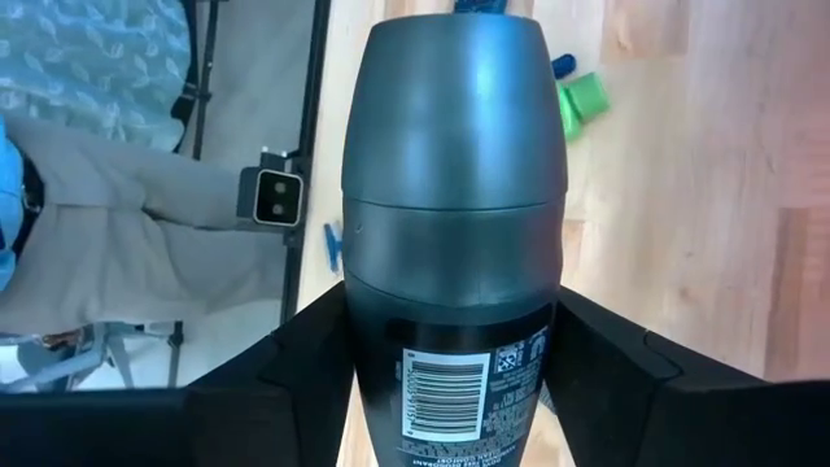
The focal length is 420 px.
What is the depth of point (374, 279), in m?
0.08
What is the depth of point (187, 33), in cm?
198.8
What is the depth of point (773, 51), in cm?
20.3
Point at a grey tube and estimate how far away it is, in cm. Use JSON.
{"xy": [453, 222], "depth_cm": 7.0}
